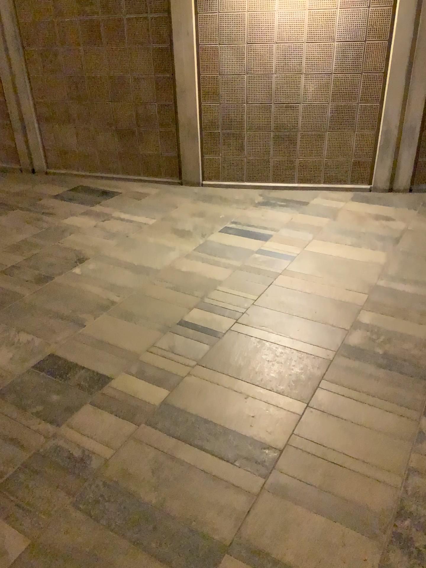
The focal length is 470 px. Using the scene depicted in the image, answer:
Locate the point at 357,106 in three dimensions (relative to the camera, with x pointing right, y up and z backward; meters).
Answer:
(1.32, 1.56, -4.28)

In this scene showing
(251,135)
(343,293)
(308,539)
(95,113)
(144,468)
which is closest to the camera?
(308,539)

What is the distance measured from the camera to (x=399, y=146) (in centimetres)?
437

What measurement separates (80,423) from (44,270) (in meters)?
1.61

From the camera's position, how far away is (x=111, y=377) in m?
2.38

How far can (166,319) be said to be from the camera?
2820mm

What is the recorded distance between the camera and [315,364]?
2402 millimetres

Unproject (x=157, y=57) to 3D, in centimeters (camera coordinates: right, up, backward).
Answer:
(-52, 209, -448)

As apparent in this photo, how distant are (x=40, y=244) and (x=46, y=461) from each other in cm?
227

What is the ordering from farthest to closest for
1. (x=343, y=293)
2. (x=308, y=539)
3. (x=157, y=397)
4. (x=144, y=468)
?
1. (x=343, y=293)
2. (x=157, y=397)
3. (x=144, y=468)
4. (x=308, y=539)

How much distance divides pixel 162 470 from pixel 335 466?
681 millimetres

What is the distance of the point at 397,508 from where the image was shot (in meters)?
1.69

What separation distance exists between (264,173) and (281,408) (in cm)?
313

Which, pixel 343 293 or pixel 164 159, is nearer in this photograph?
pixel 343 293

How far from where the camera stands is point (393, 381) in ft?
7.43

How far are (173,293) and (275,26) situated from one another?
265 cm

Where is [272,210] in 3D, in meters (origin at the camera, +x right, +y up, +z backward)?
(0.55, 0.61, -4.28)

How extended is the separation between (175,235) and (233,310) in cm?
123

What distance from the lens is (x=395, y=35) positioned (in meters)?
3.95

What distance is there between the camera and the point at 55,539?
1.64 m

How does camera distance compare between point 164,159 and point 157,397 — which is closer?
point 157,397

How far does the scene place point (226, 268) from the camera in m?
3.35

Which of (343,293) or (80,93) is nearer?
(343,293)
